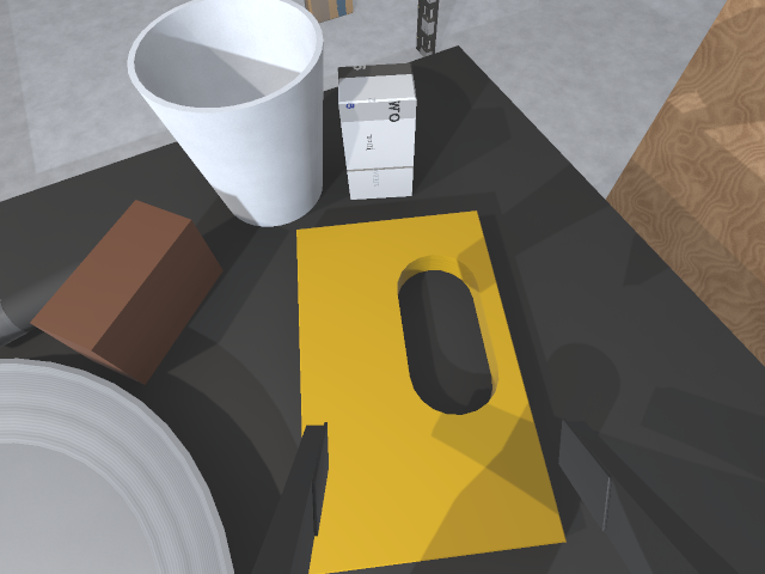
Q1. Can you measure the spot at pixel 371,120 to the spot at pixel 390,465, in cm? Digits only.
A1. 17

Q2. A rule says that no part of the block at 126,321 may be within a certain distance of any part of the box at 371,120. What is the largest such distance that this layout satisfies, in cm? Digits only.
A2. 9

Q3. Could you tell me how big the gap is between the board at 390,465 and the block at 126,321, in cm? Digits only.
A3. 5

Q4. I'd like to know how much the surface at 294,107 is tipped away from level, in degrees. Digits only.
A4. 82

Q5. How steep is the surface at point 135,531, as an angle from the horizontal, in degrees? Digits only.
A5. 1

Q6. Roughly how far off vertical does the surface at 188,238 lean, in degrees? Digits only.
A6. 0

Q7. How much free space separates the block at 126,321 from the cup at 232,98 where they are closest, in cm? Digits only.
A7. 3

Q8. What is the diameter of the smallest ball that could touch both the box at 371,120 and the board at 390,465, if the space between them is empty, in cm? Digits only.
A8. 3

